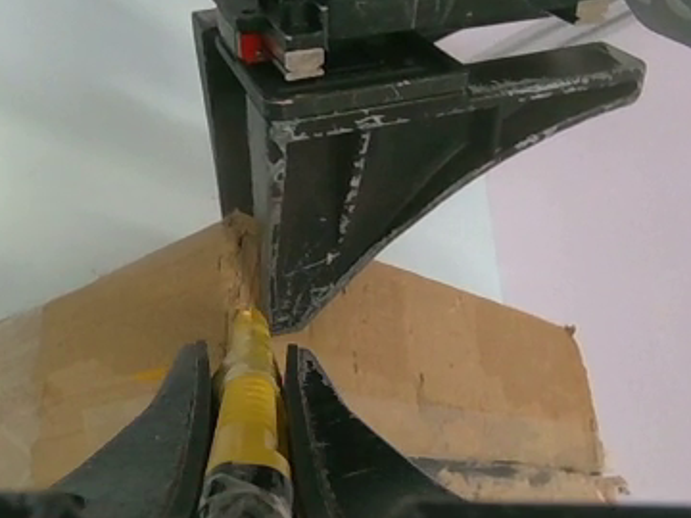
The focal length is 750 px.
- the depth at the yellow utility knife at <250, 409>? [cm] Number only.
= 10.6
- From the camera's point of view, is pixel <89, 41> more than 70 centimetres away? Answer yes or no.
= no
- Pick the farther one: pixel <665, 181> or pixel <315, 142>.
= pixel <665, 181>
